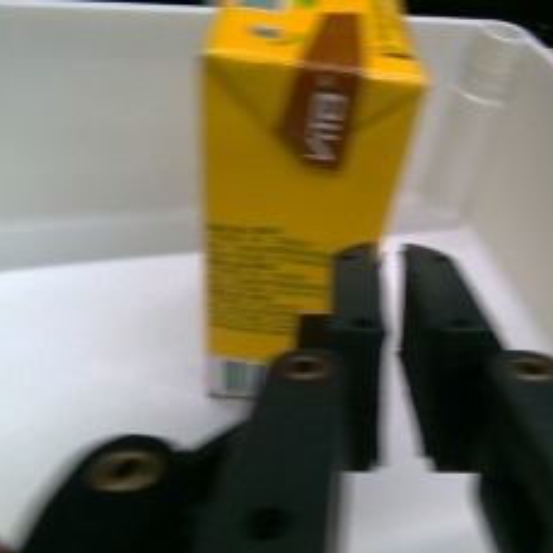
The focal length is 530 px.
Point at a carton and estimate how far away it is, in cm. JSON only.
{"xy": [315, 80], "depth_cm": 10.0}
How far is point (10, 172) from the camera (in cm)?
18.5
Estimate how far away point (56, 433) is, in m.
0.150
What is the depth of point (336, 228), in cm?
12.0
